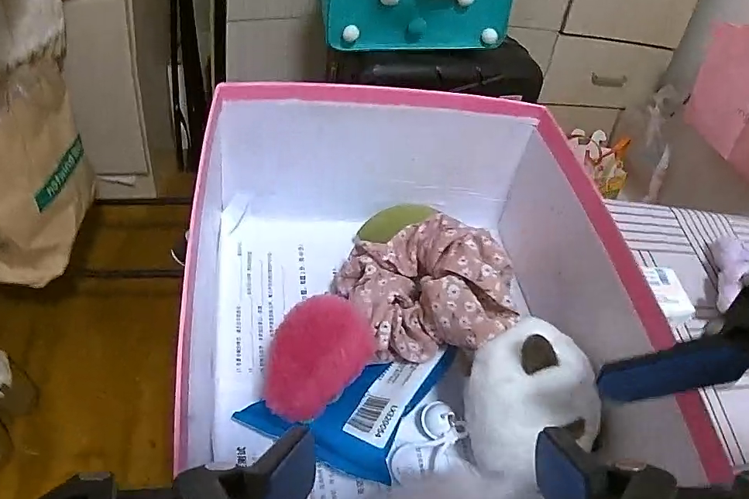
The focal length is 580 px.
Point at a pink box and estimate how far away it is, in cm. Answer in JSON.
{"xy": [576, 175], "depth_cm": 30.5}
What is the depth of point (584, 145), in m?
1.303
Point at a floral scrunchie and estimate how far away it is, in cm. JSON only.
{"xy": [436, 291], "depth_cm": 27.7}
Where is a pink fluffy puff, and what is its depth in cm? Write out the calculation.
Location: (317, 356)
Endpoints: (264, 402), (360, 308)
Span in pixels = √((360 − 264)² + (402 − 308)²) = 134 px
True span ≈ 6.2 cm
Depth = focal length × true span ÷ span in pixels = 580 × 6.2 ÷ 134 = 26.8 cm
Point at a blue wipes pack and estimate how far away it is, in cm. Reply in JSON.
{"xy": [382, 411], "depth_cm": 27.4}
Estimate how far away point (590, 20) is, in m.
1.068
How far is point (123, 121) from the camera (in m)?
1.056
